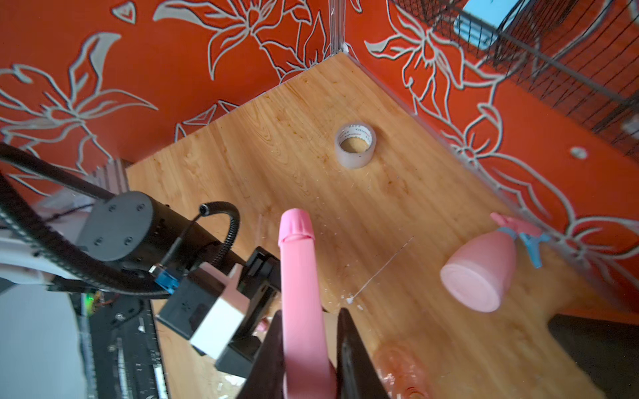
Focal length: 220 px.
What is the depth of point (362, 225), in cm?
47.0
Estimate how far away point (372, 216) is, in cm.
47.5
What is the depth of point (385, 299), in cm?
40.8
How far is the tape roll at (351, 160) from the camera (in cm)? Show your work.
Physical size ≈ 10.4 cm
Opposite edges: (355, 122), (355, 168)
Size in the image = 168 − 122 = 46 px
Distance from the camera = focal length × physical size ÷ size in the image = 220 × 10.4 ÷ 46 = 49.7 cm
